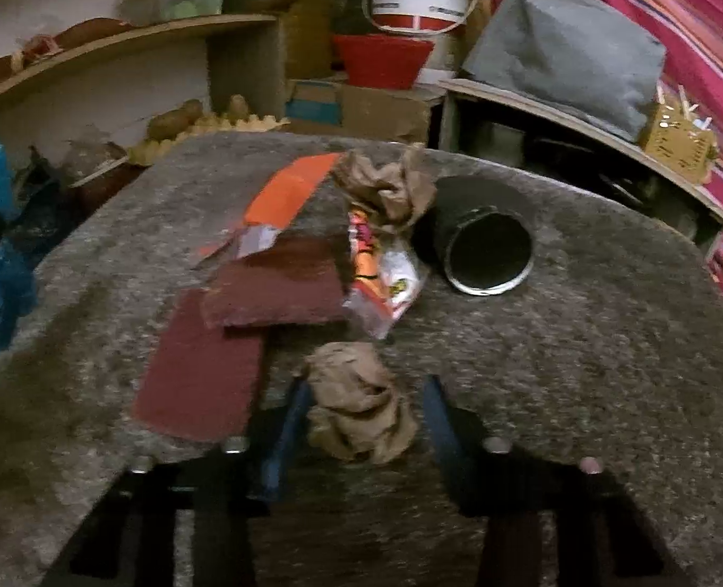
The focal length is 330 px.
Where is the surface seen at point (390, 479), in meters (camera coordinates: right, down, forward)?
(0.011, 0.073, 0.114)

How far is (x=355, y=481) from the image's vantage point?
0.371 feet

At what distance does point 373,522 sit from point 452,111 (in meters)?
0.744

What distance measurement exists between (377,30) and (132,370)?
957 mm

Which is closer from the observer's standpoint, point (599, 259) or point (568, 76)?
point (599, 259)

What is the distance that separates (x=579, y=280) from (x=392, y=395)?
18.5 centimetres

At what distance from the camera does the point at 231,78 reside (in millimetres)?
643

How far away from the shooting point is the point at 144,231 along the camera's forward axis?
0.738ft

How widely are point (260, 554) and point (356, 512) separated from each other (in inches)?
1.61

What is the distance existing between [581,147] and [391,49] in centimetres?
50.9

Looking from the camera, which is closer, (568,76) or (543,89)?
(568,76)

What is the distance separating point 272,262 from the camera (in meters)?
0.162

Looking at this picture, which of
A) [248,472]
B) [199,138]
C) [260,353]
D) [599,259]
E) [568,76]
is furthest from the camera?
[568,76]

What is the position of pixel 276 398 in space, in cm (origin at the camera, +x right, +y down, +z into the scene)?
(-3.8, 4.7, 13.8)

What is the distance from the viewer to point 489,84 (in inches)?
26.98

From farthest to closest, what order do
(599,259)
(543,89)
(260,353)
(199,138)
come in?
(543,89) → (199,138) → (599,259) → (260,353)

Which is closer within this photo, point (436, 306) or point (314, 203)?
point (436, 306)

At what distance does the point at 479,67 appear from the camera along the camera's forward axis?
680 millimetres

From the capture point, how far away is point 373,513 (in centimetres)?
10.4

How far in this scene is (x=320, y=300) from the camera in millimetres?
143

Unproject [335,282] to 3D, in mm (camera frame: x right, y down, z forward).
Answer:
(-12, -5, 153)

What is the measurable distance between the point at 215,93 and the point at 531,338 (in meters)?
0.918

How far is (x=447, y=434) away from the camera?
86mm
